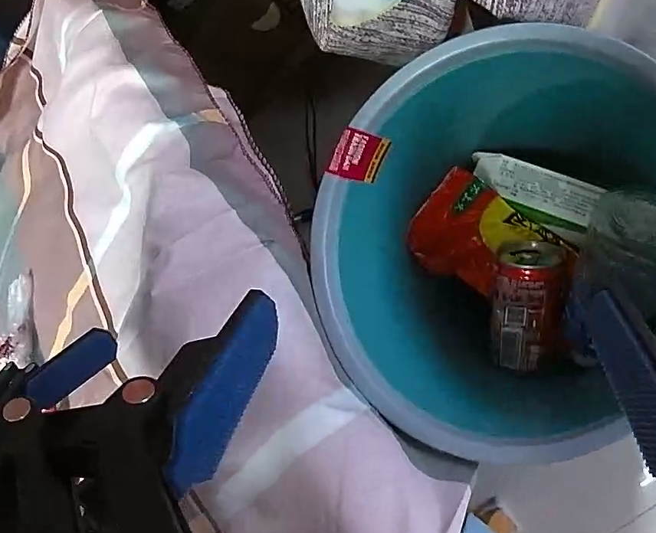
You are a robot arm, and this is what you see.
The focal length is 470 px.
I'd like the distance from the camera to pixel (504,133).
0.314 meters
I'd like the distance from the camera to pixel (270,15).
0.615 meters
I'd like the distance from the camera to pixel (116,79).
0.296 meters
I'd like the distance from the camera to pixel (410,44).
0.263 meters
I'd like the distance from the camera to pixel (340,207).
0.283 meters
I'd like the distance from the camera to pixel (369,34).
0.262 meters
